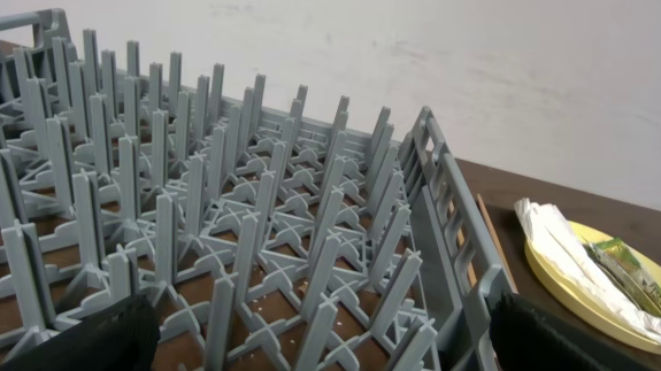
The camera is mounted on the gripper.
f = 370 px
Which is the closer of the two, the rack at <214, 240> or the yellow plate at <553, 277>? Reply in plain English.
Should be the rack.
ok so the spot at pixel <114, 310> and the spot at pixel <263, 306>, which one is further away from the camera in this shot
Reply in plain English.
The spot at pixel <263, 306>, it's more distant.
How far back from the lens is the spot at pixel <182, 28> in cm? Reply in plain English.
55.5 cm or so.
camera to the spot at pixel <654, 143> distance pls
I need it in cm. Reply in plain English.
Approximately 59.9 cm.
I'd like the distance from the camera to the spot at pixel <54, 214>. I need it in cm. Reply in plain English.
Estimated at 29.3 cm.
